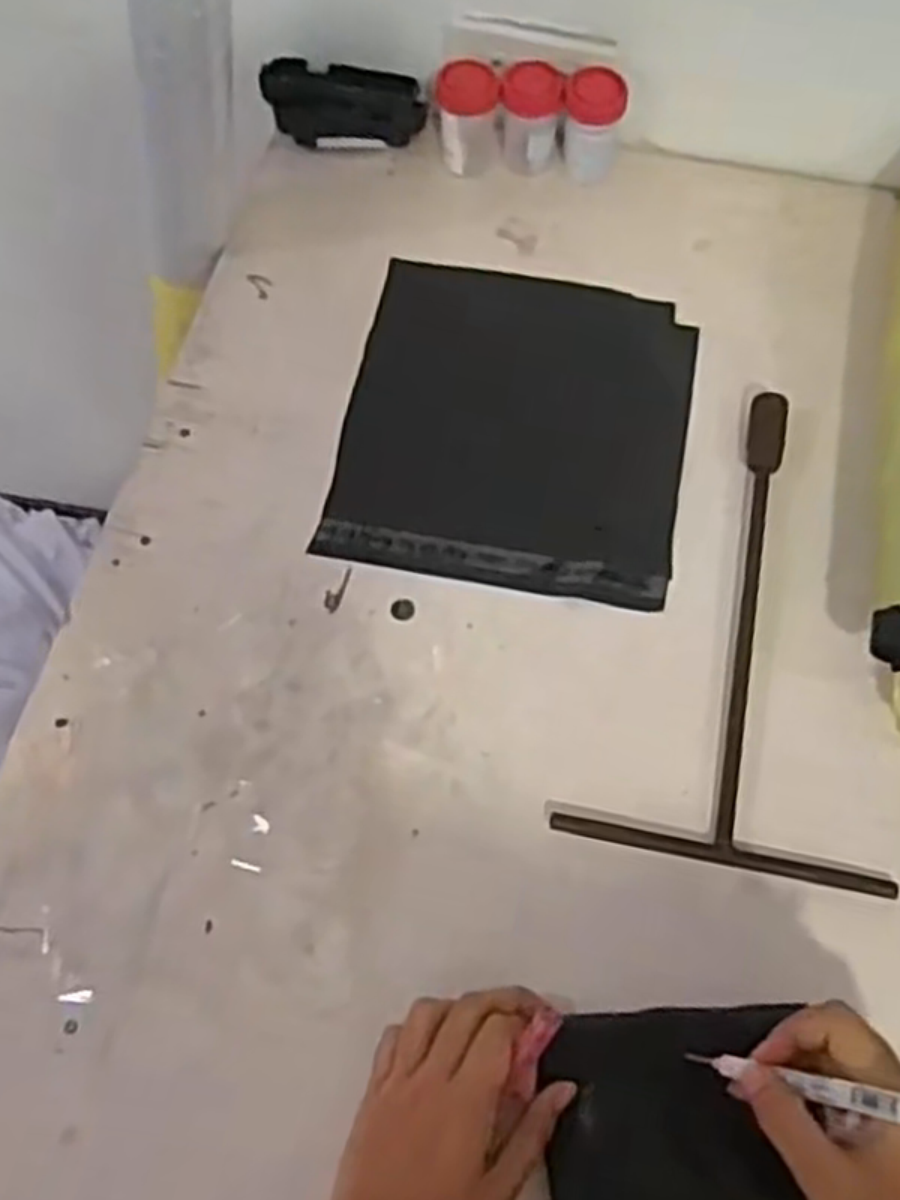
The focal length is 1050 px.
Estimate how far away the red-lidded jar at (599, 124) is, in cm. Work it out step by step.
Opposite edges: (598, 65), (591, 182)
Real size ≈ 8.3 cm
Apparent size = √((598 − 591)² + (182 − 65)²) = 117 px
Distance from the camera = focal length × real size / apparent size = 1050 × 8.3 / 117 = 74.5 cm
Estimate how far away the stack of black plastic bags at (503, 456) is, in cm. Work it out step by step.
Opposite edges: (347, 402), (684, 461)
Real size ≈ 21.8 cm
Apparent size = √((684 − 347)² + (461 − 402)²) = 342 px
Distance from the camera = focal length × real size / apparent size = 1050 × 21.8 / 342 = 66.9 cm
